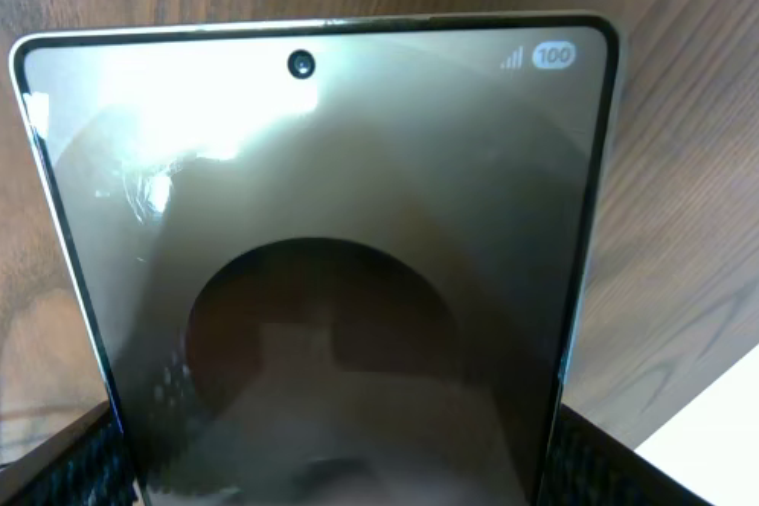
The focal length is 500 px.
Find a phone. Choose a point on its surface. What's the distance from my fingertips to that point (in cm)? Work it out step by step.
Where the fingertips would meet: at (340, 432), depth ≈ 9.5 cm
Phone: at (319, 177), depth ≈ 7.0 cm
Forward = object depth − fingertip depth = 7.0 − 9.5 = -2.5 cm
Right of the fingertips ≈ -0.3 cm
Down from the fingertips ≈ -4.5 cm
Total distance = √(forward² + right² + down²) = √((-2.5)² + (-0.3)² + (-4.5)²) = 5.2 cm
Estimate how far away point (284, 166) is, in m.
0.069
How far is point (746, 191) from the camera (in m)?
0.293
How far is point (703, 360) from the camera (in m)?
0.452
